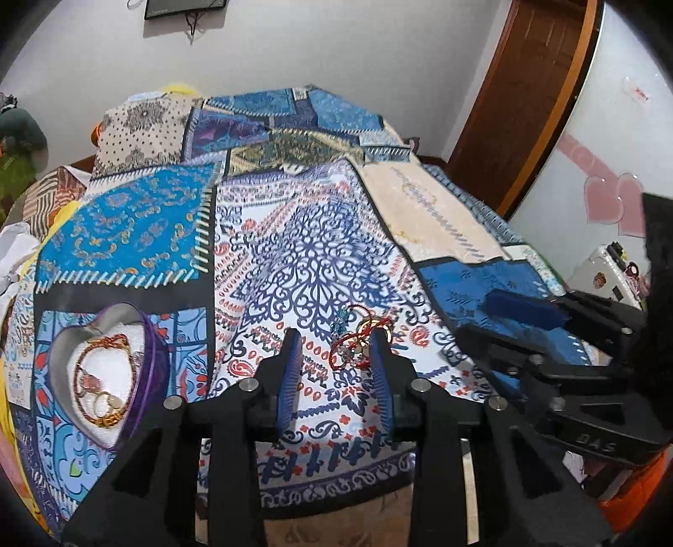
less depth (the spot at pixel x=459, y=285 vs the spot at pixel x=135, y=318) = The spot at pixel x=135, y=318
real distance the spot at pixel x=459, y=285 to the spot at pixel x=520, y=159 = 175 cm
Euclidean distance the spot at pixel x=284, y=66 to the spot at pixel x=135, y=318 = 146 cm
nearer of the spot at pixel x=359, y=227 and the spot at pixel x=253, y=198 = The spot at pixel x=359, y=227
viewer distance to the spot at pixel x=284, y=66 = 104 cm
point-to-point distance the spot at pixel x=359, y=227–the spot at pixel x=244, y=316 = 12 cm
